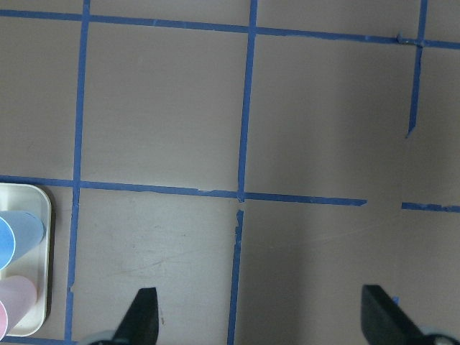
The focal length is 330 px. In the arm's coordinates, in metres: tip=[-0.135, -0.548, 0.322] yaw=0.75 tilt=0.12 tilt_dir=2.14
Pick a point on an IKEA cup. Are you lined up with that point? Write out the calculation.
IKEA cup: pixel (21, 229)
Going straight down, the gripper lands at: (238, 214)
Offset right in the image ≈ -0.275 m
Offset up in the image ≈ -0.006 m
Image right, in the arm's axes = (cos(yaw), sin(yaw)) = (cos(0.75), sin(0.75)) = (0.732, 0.682)
Image up, in the arm's axes = (-sin(yaw), cos(yaw)) = (-0.682, 0.732)
Move = offset right · image right + offset up · image up = -0.275 · (0.732, 0.682) + (-0.006) · (-0.682, 0.732) = (-0.197, -0.192) m
Goal = tip + move = (-0.135, -0.548) + (-0.197, -0.192) = (-0.332, -0.740) m
Length of the move = √((-0.197)² + (-0.192)²) = 0.275 m
Lined up (within 0.02 m)? 0.275 ≥ 0.02, so no
